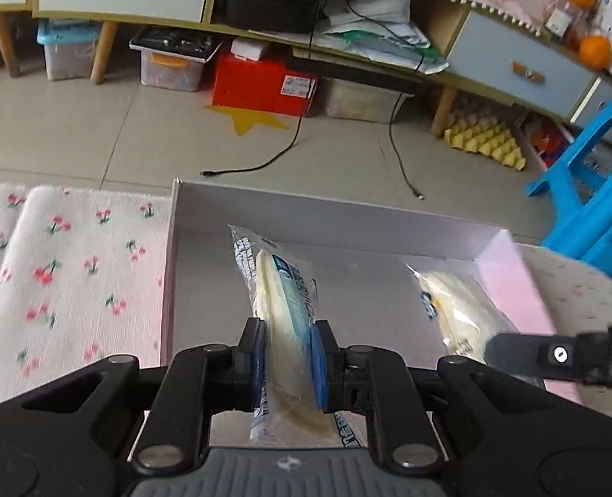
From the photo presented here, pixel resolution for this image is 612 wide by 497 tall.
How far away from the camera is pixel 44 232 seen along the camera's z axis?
0.234 meters

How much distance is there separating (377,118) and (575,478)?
1071 mm

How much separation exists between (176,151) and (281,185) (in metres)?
0.216

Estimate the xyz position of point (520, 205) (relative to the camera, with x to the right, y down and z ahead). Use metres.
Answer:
(0.571, -0.108, 1.044)

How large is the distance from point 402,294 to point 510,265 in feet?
0.300

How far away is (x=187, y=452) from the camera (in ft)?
0.200

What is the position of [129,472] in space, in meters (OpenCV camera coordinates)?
(-0.027, 0.035, 0.057)

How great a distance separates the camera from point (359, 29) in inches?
32.27

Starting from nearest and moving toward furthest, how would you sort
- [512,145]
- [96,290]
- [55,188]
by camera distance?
[96,290] < [55,188] < [512,145]

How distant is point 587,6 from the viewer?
0.855m

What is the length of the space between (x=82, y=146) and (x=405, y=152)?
730 millimetres

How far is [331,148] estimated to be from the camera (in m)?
0.940

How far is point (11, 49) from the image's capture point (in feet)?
2.447

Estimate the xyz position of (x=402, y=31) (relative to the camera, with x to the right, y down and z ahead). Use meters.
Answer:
(0.218, -0.474, 0.848)

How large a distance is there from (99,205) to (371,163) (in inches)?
29.99

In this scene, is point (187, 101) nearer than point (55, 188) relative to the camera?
No

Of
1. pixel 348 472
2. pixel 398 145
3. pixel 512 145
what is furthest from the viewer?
pixel 512 145

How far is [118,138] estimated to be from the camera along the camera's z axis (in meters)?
0.779

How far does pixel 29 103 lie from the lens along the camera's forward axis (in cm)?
76.6

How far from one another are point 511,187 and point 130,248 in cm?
108.9

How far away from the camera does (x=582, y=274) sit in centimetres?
38.9

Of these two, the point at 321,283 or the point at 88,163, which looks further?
the point at 88,163

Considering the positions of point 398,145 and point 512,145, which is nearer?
point 398,145
